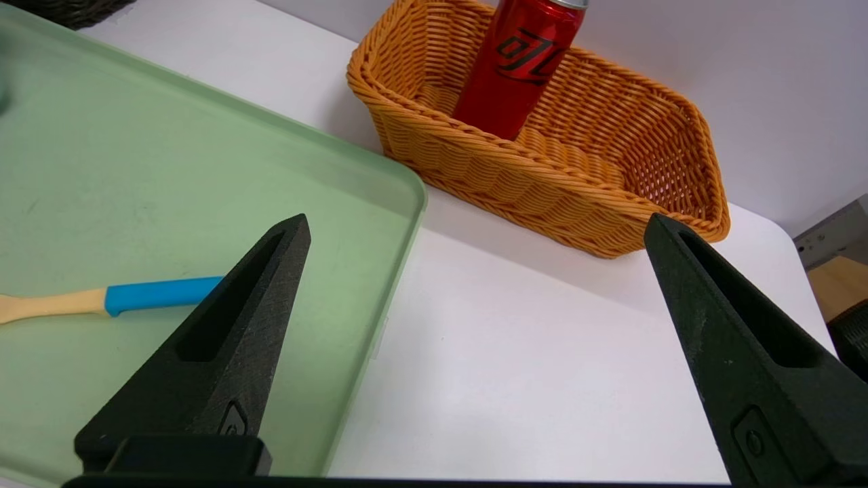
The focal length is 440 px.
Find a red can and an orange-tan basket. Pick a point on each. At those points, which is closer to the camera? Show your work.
Red can: pixel (534, 26), depth ≈ 27.6 cm
Orange-tan basket: pixel (607, 161), depth ≈ 44.7 cm
Compare the depths: 27.6 < 44.7
Answer: red can
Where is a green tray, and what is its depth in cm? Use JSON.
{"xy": [154, 170], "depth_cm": 30.0}
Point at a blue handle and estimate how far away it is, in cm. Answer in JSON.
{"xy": [179, 292], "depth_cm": 24.0}
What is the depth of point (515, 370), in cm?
29.3
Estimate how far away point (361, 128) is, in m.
0.390
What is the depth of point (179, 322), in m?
0.247
